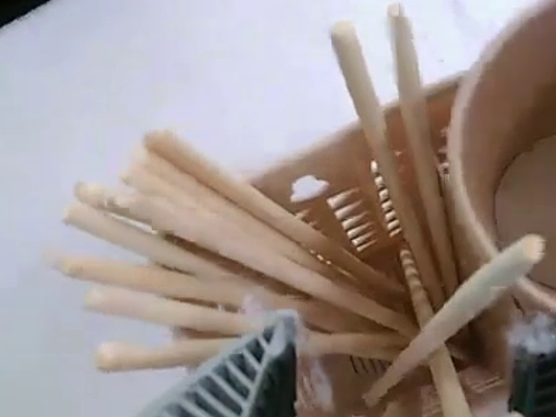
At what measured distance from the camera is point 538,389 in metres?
0.11

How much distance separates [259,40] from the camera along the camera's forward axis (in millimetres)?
308

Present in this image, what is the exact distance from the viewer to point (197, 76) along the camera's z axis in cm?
31.1

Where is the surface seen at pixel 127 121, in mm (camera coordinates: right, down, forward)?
(-73, -42, 314)

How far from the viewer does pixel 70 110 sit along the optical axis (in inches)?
12.62

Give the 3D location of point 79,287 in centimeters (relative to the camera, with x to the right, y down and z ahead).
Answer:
(-9.3, 3.7, 30.7)

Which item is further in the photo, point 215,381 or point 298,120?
point 298,120

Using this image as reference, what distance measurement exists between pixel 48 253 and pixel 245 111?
0.12 m

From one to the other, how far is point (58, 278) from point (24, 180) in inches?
2.03

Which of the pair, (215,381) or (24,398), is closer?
(215,381)

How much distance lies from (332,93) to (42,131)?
14.3 centimetres

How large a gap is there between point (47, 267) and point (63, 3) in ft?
0.44

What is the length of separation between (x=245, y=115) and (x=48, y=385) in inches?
6.09

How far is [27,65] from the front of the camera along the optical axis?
1.081 feet

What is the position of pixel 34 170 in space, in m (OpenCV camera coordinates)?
(-0.118, -0.018, 0.320)

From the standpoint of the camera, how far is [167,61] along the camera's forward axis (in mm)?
315

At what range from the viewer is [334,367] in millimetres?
274

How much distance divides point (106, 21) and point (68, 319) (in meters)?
0.15

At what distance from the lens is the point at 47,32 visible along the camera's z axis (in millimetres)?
330

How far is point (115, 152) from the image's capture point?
31.3 cm
